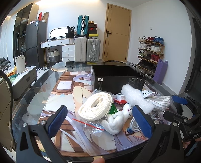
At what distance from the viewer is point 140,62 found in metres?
1.821

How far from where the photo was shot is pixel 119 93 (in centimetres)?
24.2

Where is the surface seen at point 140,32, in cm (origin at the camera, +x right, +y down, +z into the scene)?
(122.3, -153.4, 172.3)

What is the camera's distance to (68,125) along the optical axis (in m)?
0.140

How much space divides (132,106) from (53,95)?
23.7cm

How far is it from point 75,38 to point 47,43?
2.634 feet

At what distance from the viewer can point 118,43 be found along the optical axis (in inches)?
92.87

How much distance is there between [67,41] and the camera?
1.613 metres

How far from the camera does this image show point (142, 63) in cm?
172.9

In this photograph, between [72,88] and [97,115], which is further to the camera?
[72,88]

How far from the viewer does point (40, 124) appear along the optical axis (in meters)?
0.051

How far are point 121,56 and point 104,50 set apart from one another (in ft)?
2.117

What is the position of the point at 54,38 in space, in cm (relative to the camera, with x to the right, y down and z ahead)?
(-124.6, -120.9, 156.0)

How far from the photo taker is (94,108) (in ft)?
0.499

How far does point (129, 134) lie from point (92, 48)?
1.987 metres

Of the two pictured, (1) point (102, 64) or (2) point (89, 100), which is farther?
(1) point (102, 64)

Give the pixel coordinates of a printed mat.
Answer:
[65, 87]

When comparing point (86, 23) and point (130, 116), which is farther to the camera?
point (86, 23)
